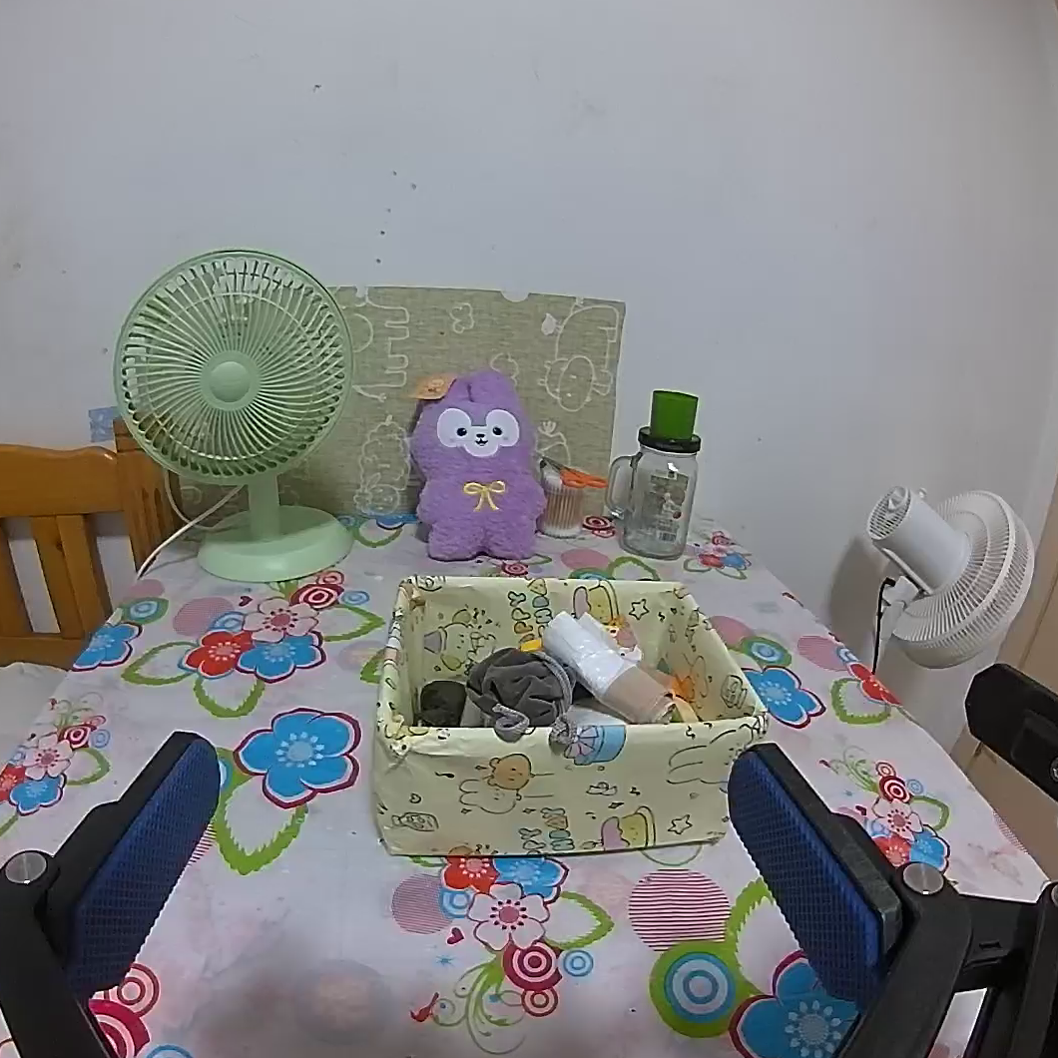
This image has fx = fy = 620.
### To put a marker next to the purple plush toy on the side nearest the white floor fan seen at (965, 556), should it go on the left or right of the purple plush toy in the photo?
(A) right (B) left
(A) right

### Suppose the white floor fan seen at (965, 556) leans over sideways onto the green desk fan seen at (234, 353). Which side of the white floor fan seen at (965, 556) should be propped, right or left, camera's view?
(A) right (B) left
(B) left

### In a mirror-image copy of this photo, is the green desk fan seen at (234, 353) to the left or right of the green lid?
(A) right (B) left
(A) right

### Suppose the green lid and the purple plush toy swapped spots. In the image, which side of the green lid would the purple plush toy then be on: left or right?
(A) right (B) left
(A) right

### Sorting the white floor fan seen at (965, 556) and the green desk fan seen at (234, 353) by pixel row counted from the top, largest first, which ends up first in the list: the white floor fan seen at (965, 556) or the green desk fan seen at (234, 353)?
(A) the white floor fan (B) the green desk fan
(A) the white floor fan

